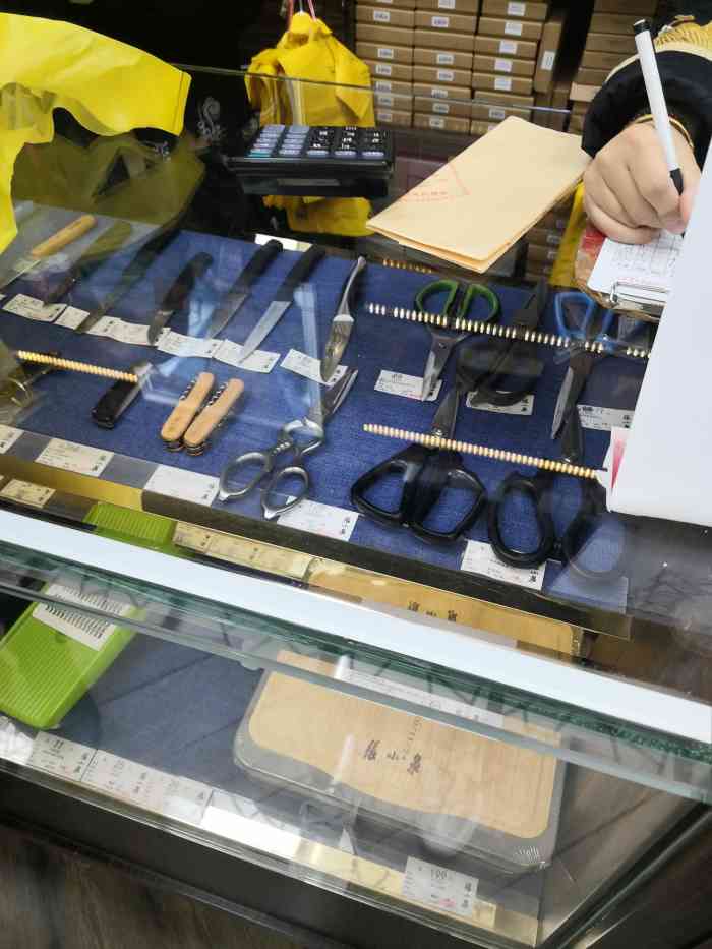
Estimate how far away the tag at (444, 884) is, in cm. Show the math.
Edges: (402, 876), (477, 900)
Actual size ≈ 8.5 cm
Apparent size = √((477 - 402)² + (900 - 876)²) = 79 px
Focal length ≈ 710 px
Distance from the camera = focal length · actual size / apparent size = 710 · 8.5 / 79 = 76.4 cm
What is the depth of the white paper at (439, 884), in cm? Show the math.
Edges: (402, 876), (477, 900)
Actual size ≈ 8.5 cm
Apparent size = √((477 - 402)² + (900 - 876)²) = 79 px
Distance from the camera = focal length · actual size / apparent size = 710 · 8.5 / 79 = 76.4 cm
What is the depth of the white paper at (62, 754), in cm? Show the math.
Edges: (32, 747), (88, 767)
Actual size ≈ 7.3 cm
Apparent size = √((88 - 32)² + (767 - 747)²) = 59 px
Distance from the camera = focal length · actual size / apparent size = 710 · 7.3 / 59 = 87.8 cm
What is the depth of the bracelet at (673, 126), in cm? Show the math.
Edges: (633, 122), (694, 146)
Actual size ≈ 4.8 cm
Apparent size = √((694 - 633)² + (146 - 122)²) = 66 px
Distance from the camera = focal length · actual size / apparent size = 710 · 4.8 / 66 = 51.6 cm
